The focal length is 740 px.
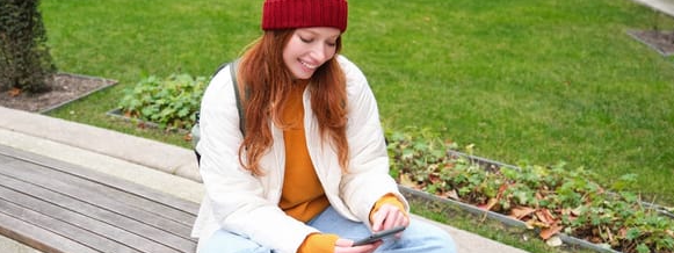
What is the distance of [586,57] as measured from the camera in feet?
27.8

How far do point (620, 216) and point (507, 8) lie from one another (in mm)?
7384

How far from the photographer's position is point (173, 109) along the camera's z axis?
5.60 m

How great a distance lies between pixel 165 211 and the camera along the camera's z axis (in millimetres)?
3358

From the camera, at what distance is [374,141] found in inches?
113

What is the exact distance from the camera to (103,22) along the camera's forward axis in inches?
359

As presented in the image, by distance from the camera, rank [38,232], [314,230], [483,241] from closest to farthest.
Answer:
[314,230]
[38,232]
[483,241]

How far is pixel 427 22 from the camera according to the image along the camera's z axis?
10018 millimetres

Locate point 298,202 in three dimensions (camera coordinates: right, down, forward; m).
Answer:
(-0.15, 0.30, 2.88)

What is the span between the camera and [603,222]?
419cm

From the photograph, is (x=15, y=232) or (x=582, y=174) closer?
(x=15, y=232)

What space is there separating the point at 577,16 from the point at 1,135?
8293mm

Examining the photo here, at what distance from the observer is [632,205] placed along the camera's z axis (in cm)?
449

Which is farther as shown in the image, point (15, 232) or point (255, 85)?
point (15, 232)

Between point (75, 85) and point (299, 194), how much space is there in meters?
4.38

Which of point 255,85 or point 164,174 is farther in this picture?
point 164,174

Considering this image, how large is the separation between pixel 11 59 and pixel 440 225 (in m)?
4.03

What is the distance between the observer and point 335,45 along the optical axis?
2689mm

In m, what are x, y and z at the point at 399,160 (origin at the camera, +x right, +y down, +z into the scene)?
(0.41, 0.23, 4.95)

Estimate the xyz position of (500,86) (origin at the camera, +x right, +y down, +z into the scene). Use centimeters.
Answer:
(156, -39, 718)

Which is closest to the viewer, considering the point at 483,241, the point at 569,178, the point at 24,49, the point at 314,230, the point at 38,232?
the point at 314,230

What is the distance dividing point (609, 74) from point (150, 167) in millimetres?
5182

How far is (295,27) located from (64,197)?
167 centimetres
